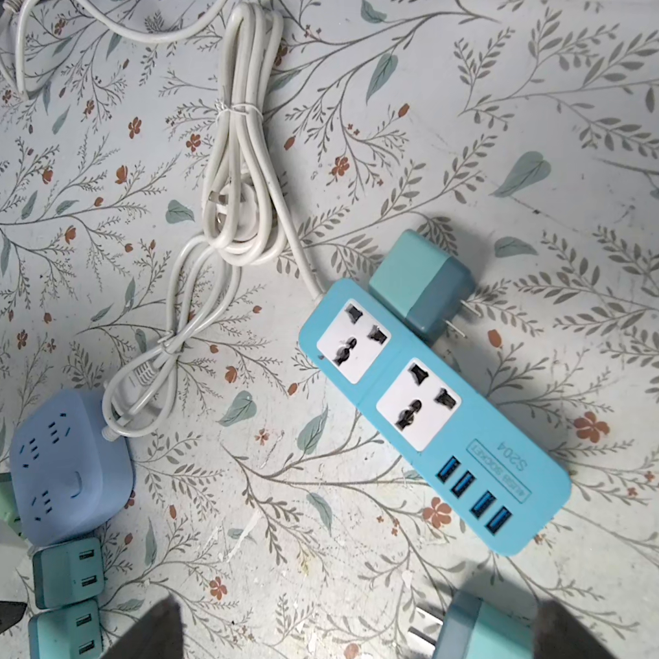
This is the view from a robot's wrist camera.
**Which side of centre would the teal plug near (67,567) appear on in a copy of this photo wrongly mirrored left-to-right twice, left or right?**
left

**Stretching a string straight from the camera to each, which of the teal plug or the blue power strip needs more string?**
the teal plug

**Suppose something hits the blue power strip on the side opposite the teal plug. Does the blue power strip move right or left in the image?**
left

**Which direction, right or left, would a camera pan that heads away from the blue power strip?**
left

